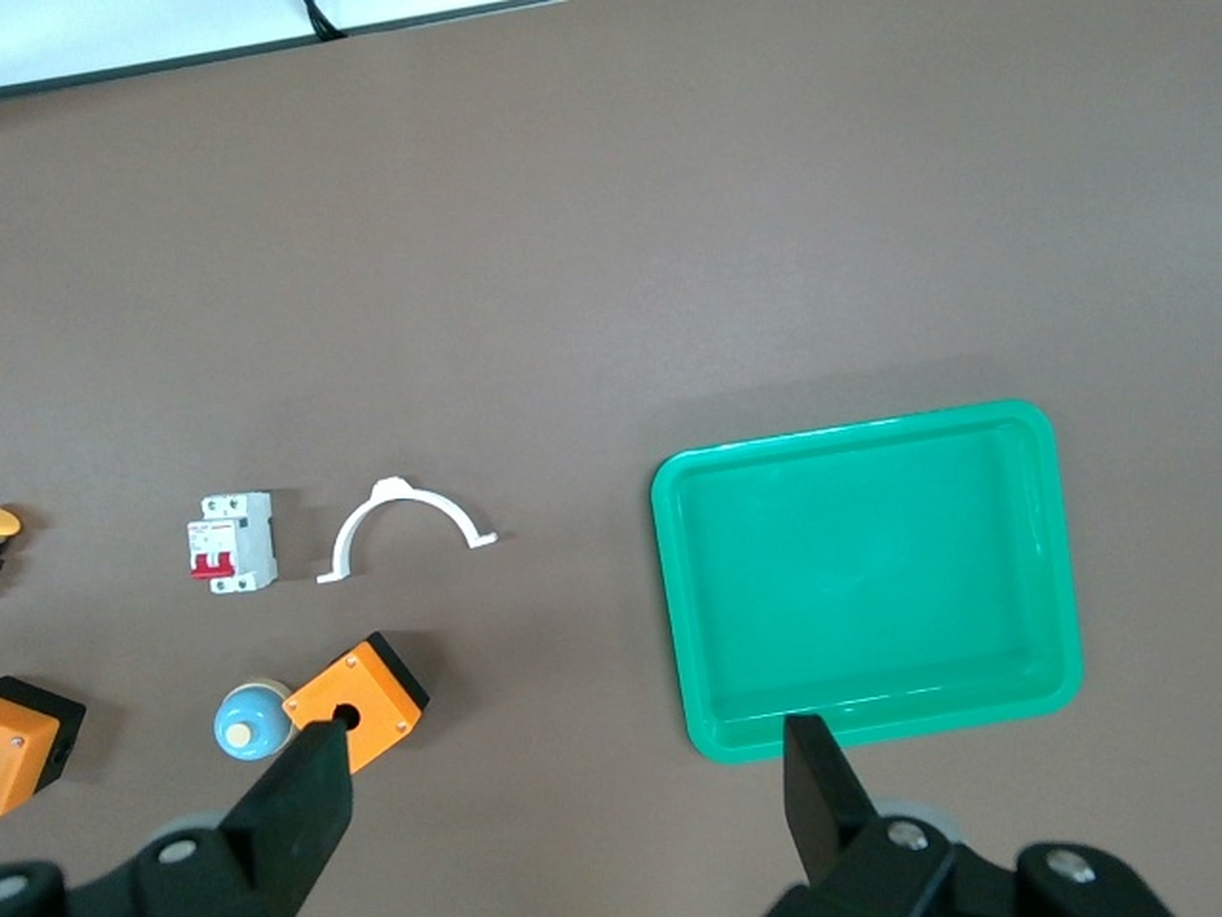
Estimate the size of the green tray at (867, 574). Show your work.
Physical size ≈ 33.1 cm
Edges: (671, 613), (1069, 551)
Size in the image = sqrt((1069 - 671)^2 + (613 - 551)^2) = 403 px
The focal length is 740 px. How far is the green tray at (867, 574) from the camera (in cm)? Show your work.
Distance = focal length * physical size / size in the image = 740 * 33.1 / 403 = 60.8 cm
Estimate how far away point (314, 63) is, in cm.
60.5
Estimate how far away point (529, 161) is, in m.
0.610
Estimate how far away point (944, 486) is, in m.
0.626
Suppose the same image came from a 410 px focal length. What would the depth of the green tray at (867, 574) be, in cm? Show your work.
Distance = focal length * physical size / size in the image = 410 * 33.1 / 403 = 33.7 cm
